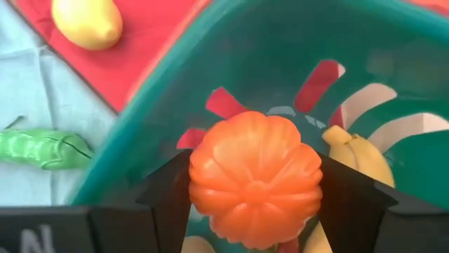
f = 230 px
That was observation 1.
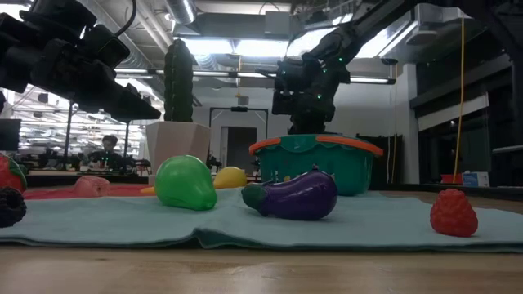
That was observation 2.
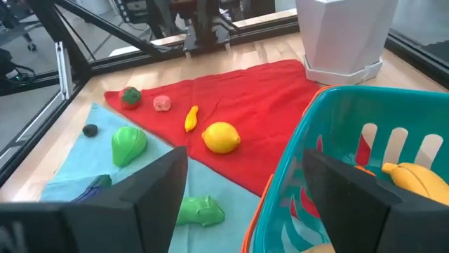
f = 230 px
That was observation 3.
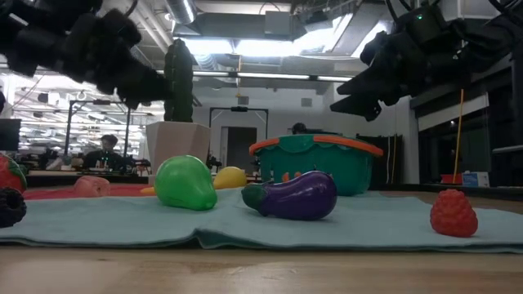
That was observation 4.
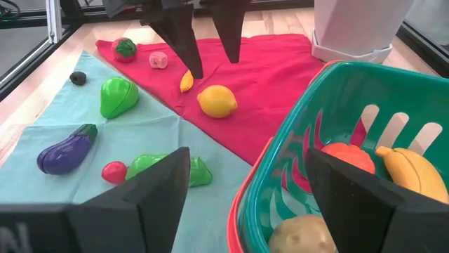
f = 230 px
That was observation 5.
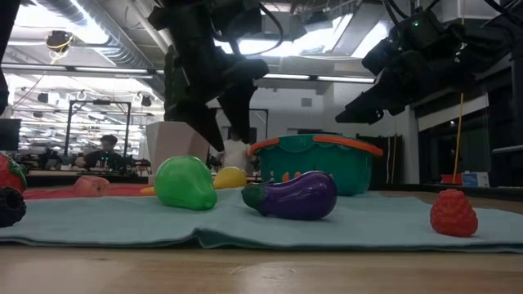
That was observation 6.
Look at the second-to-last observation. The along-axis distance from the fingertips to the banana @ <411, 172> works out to 0.080m.
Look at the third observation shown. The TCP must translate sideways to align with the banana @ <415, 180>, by 0.164m right.
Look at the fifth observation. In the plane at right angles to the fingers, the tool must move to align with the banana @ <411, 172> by 0.156m right and 0.054m down.
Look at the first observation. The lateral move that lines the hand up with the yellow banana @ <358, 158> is 0.064m right.
